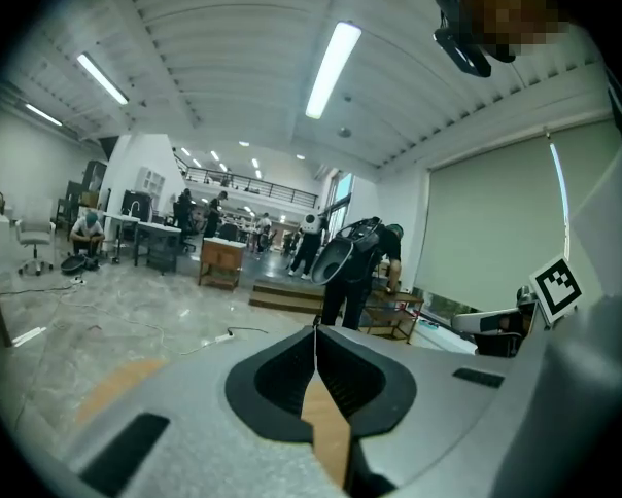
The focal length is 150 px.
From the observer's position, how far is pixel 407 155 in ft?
6.68

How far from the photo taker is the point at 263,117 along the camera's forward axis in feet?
6.46

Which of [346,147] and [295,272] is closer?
[346,147]

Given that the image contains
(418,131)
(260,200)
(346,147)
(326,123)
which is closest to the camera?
(418,131)

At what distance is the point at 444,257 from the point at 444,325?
0.82 metres

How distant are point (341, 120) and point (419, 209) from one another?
1664 millimetres

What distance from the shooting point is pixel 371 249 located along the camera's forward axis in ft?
3.99

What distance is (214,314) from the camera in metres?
1.50

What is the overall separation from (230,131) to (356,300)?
326.9cm

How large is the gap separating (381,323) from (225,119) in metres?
3.95

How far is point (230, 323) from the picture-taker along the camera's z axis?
1429mm

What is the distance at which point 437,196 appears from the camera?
1773mm

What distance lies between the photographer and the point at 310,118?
6.245 ft

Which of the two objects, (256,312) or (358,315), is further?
(256,312)

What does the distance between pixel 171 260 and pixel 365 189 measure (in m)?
4.15

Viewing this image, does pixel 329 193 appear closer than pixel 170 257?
No

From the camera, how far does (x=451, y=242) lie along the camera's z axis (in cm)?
151.5

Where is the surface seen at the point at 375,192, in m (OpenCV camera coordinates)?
(1.298, -1.136, 2.931)

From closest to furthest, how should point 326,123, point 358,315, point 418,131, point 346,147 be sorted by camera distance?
point 358,315 < point 418,131 < point 326,123 < point 346,147

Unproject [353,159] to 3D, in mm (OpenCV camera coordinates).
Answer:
(811, -1695, 2686)

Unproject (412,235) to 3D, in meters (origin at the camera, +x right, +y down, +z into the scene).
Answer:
(1.382, -0.191, 1.915)

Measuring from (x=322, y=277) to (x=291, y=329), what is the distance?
2.708ft

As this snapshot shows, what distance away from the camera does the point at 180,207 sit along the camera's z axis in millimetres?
2658
